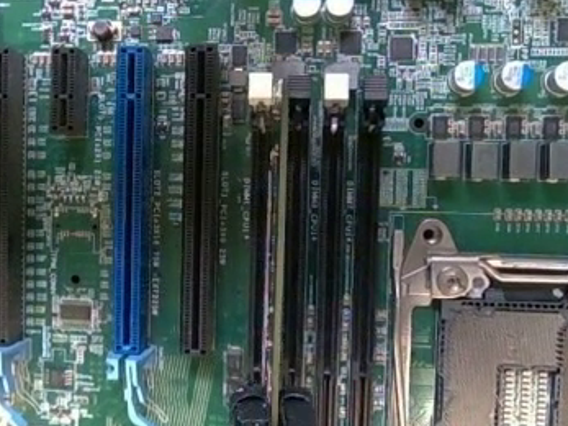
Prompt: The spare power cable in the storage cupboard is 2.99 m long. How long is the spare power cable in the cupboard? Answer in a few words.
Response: 2.99 m long

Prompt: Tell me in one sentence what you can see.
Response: I see a green computer motherboard with black and blue expansion slots, memory slots with black and white latches, and part of a metal-framed processor socket.

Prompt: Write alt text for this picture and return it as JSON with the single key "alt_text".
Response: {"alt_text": "Close-up of a green circuit board with long vertical slots and a metal-framed socket at the lower right"}

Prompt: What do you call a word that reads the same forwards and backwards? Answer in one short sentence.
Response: It is called a palindrome.

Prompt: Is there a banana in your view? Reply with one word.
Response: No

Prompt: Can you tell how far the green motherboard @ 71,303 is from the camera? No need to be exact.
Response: 20 cm

